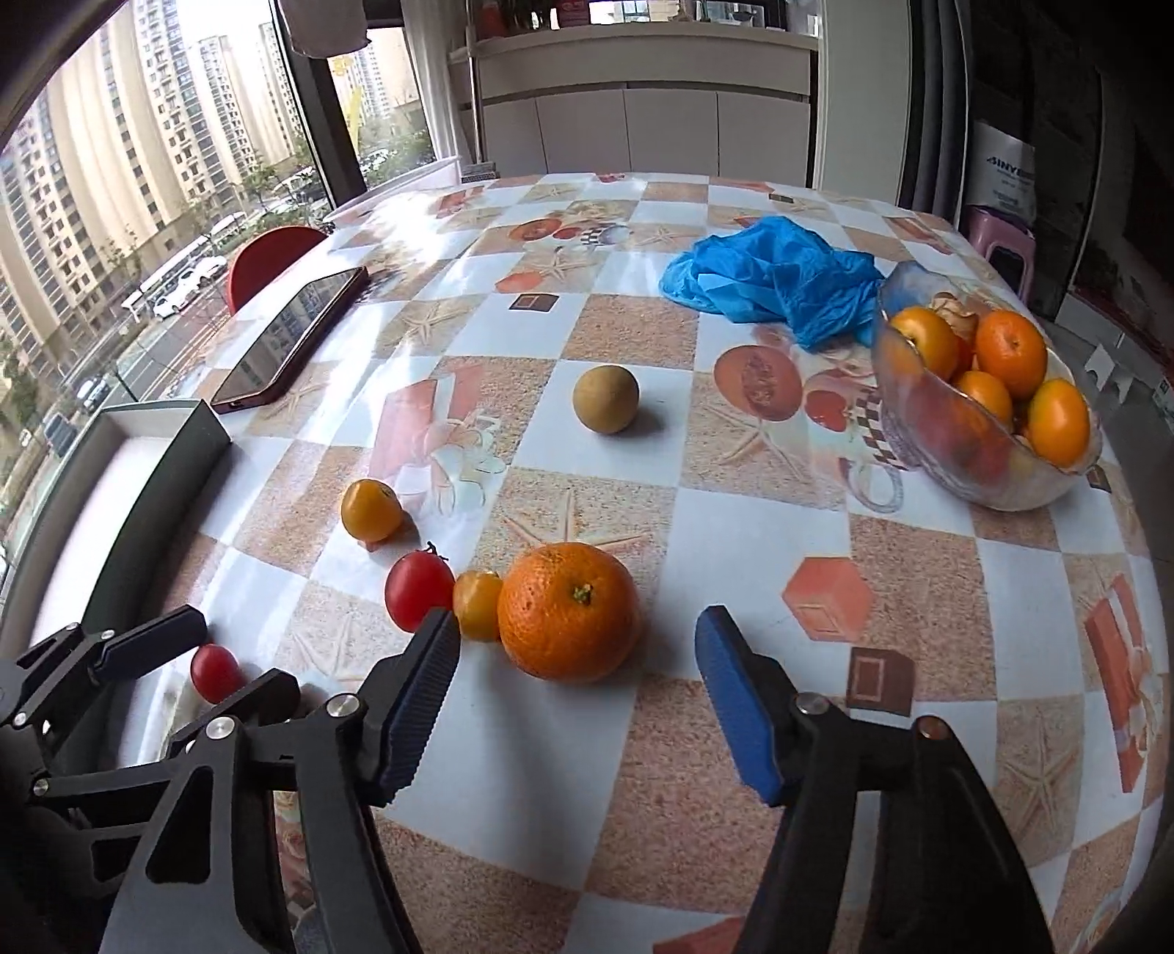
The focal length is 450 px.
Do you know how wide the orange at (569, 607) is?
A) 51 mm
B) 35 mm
B)
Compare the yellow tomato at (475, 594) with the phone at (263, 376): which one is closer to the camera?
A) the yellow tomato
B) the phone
A)
